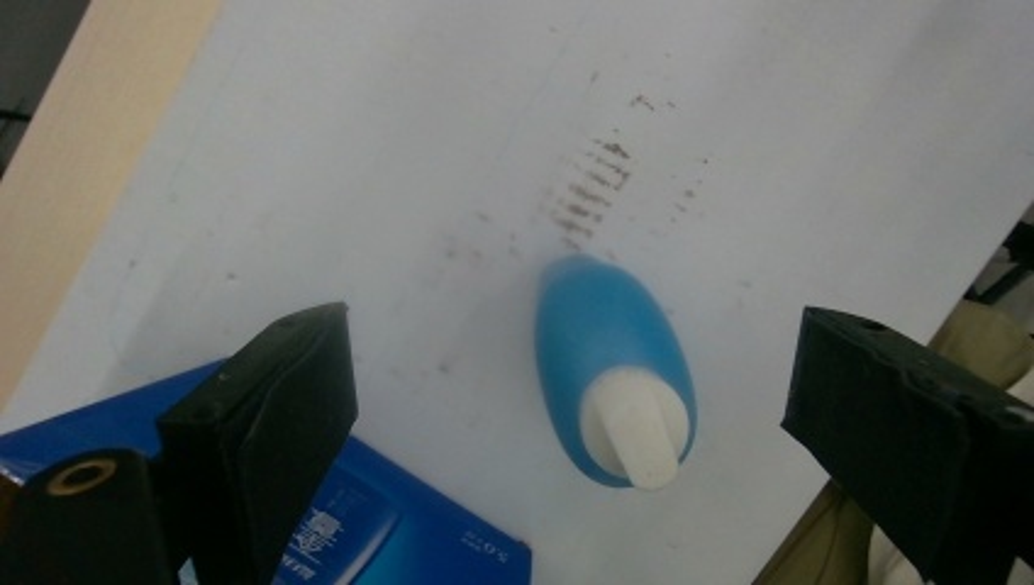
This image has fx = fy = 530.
### What depth would a depth sensor at the camera report for the bottle? Use a full sentence.
The z-distance from the camera to the bottle is 6.5 inches.

### Find the true width of the white cap. Use a full sentence.
The width of the white cap is 1.3 inches.

